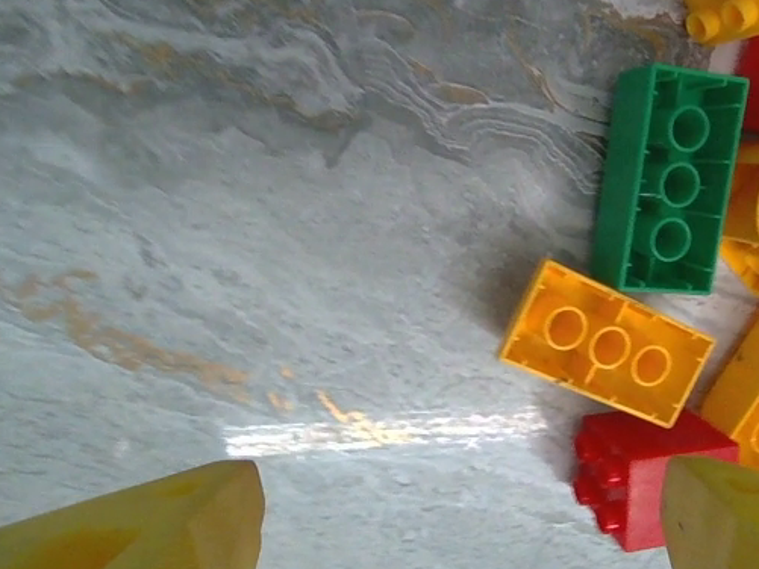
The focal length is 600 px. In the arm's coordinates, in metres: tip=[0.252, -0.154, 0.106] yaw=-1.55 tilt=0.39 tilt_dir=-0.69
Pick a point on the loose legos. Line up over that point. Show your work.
Loose legos: at (671, 185)
Spot straight below the gripper: (382, 338)
Error right in the picture ≈ 0.086 m
Error up in the picture ≈ 0.045 m
Picture right, in the arm's axes = (cos(yaw), sin(yaw)) = (cos(-1.55), sin(-1.55)) = (0.021, -1.000)
Picture up, in the arm's axes = (-sin(yaw), cos(yaw)) = (1.000, 0.021)
Move = error right × picture right + error up × picture up = 0.086 × (0.021, -1.000) + 0.045 × (1.000, 0.021) = (0.047, -0.085) m
New position = tip + move = (0.252, -0.154) + (0.047, -0.085) = (0.299, -0.239) m
Length of the move = √(0.047² + (-0.085)²) = 0.097 m
Already lined up (within 0.02 m)? 0.097 ≥ 0.02, so no
